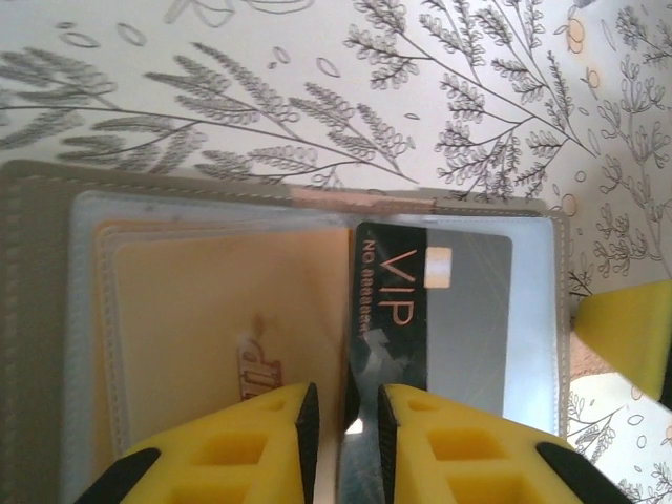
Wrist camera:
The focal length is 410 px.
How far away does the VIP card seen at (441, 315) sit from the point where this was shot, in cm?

11.0 cm

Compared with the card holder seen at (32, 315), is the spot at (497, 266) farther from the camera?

Yes

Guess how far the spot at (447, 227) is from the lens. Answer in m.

0.111 m

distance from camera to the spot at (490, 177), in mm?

138 mm

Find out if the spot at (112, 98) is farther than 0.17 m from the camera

No

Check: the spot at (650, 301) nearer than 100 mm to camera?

No

